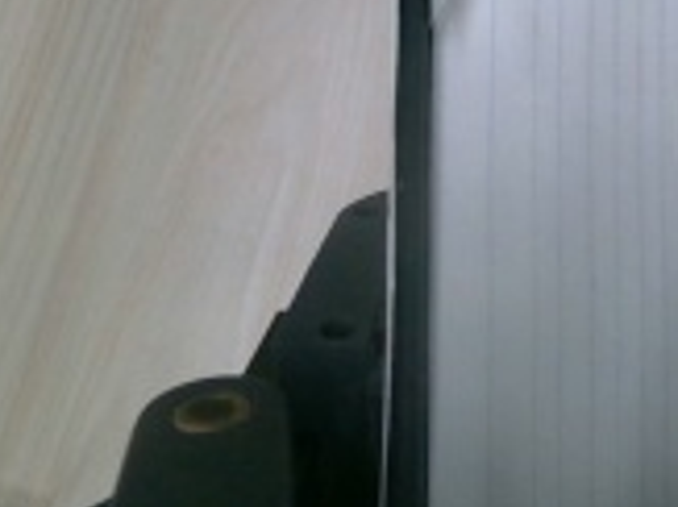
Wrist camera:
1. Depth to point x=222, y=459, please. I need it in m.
0.070 metres
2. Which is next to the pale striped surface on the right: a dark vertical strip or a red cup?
A dark vertical strip
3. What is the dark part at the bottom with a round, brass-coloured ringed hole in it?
Probably part of the gripper
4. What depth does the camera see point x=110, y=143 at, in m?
0.303 metres
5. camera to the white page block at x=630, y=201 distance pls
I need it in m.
0.072 metres
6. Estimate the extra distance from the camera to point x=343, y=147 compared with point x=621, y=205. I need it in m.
0.217 metres
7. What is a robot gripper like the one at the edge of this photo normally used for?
It is used for grasping and holding objects.
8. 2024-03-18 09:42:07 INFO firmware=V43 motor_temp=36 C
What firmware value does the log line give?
The log line gives the firmware as V43.
